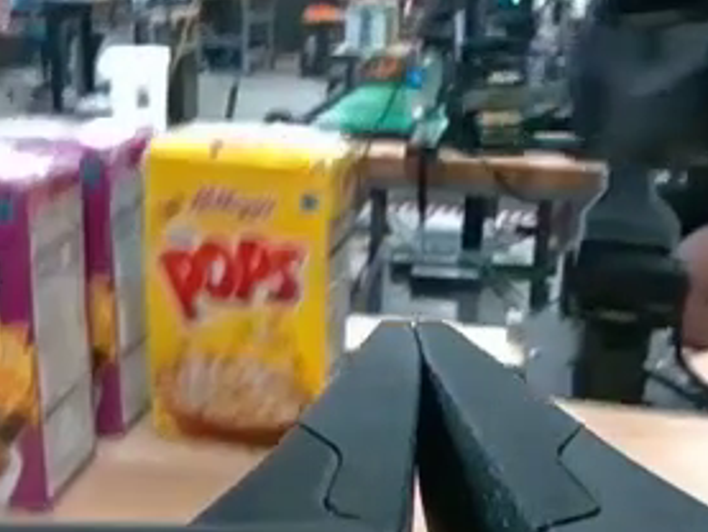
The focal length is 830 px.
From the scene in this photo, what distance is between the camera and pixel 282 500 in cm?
6.2

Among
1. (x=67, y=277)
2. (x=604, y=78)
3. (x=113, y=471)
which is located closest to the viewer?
(x=67, y=277)

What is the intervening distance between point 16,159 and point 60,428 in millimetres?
97

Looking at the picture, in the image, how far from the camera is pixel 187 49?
16.062 ft

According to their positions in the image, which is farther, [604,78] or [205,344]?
[604,78]

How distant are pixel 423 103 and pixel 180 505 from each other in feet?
5.295

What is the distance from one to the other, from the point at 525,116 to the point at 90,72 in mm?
3870

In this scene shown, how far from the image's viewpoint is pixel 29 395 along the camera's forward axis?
0.924ft

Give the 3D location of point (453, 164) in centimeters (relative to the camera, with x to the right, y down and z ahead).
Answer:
(19.0, -19.5, 157.9)

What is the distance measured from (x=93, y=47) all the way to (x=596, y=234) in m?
4.793

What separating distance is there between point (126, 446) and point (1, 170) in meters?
0.129

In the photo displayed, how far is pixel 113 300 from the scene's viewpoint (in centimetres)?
32.4

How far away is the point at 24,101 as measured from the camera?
4.947 meters

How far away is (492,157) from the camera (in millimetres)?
1586

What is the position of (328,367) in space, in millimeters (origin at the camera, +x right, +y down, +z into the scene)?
(-10, 39, 331)

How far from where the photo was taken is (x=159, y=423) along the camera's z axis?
0.348m

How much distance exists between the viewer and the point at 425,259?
8.751 feet

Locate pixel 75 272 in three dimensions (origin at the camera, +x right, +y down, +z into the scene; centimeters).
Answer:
(-10.1, 0.2, 29.8)

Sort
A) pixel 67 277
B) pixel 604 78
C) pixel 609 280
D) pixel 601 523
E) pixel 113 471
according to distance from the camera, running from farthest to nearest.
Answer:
pixel 609 280, pixel 604 78, pixel 113 471, pixel 67 277, pixel 601 523

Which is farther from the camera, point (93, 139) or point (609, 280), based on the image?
point (609, 280)

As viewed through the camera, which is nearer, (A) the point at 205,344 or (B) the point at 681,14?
(A) the point at 205,344

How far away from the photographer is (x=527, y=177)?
1.562 metres

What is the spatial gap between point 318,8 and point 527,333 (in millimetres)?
4387
